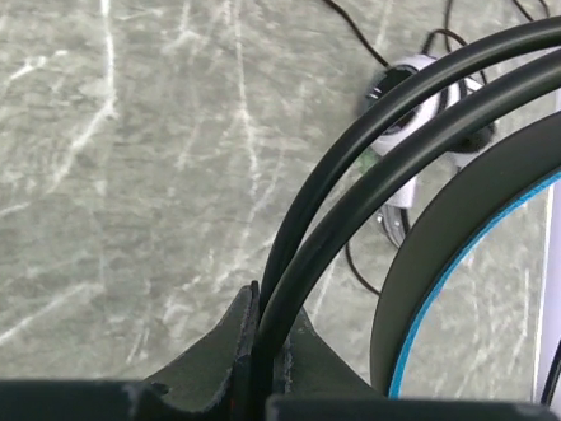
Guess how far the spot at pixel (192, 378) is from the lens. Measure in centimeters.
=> It's roughly 8.0 cm from the lens.
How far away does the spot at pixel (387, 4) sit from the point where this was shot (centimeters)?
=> I'd say 52.4 cm.
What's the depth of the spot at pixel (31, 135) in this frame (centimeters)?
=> It's about 34.1 cm away.
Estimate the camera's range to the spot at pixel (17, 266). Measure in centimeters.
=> It's 33.7 cm away.
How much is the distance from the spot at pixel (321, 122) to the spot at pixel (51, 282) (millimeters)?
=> About 273 mm, straight-line.
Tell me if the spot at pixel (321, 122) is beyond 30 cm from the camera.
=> Yep
